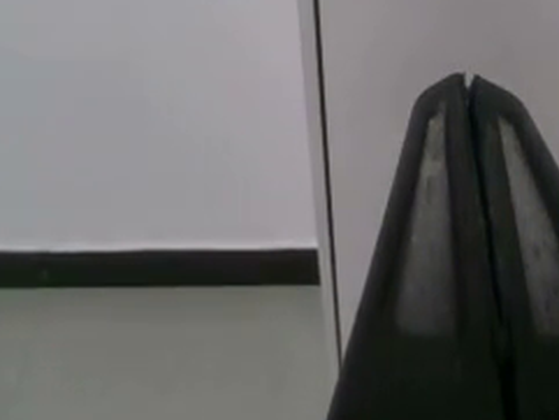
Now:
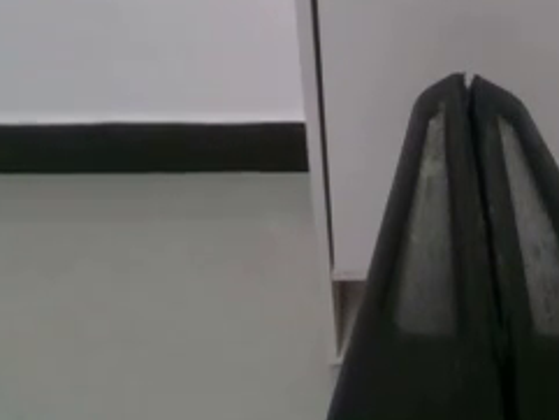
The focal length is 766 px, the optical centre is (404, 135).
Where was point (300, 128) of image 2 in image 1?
[313, 254]
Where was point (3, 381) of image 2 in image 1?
out of view
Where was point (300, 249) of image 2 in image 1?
[313, 360]
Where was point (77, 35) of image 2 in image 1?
[126, 186]
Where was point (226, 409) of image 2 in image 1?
out of view
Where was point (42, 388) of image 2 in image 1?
out of view
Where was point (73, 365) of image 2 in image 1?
out of view
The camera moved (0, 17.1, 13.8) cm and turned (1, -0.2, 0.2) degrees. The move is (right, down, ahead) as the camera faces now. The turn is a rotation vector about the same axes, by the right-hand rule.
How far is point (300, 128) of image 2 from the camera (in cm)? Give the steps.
Match in image 1: (313, 254)
Lens distortion: small
Corrected for the turn = (313, 254) rotated by (-1, 0.2, -0.2) degrees = (316, 268)
Parallax in y = 268 - 128 = 140 px
Pixels from centre = 268 - 135 = 133 px
Depth = (focal length × move down - pixels from centre × move ahead) / parallax = (766 × 17.1 - 133 × 13.8) / 140 = (13098.6 - 1835.4) / 140 = 11263.2 / 140 = 80.5 cm
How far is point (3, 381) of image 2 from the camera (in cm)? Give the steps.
Match in image 1: out of view, so can't triangulate
Depth ≈ 67.4 cm
